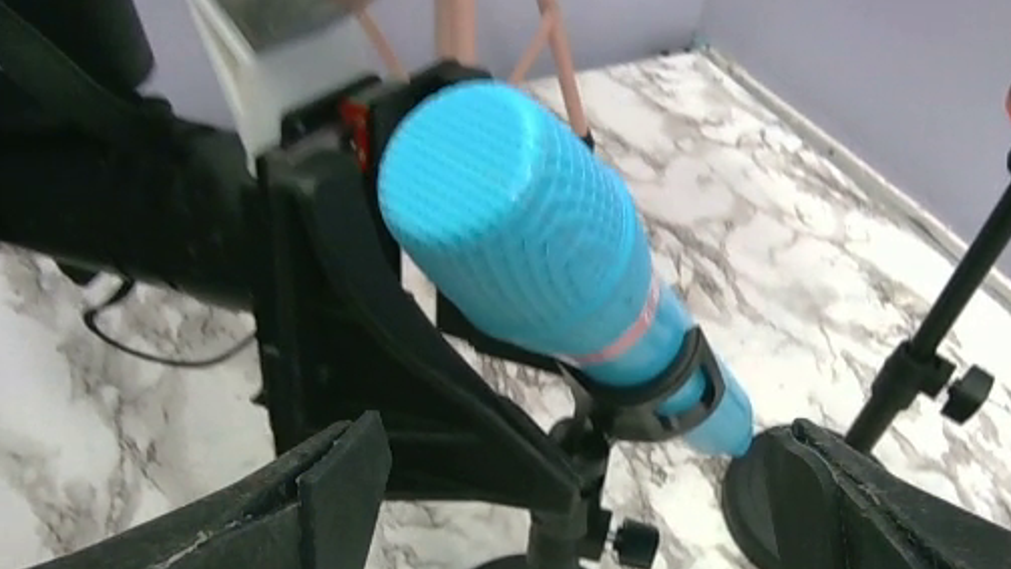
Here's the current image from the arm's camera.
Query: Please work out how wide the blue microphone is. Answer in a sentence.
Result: The blue microphone has a width of 0.041 metres.
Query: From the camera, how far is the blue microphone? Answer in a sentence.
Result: In camera coordinates, the blue microphone has a depth of 0.139 metres.
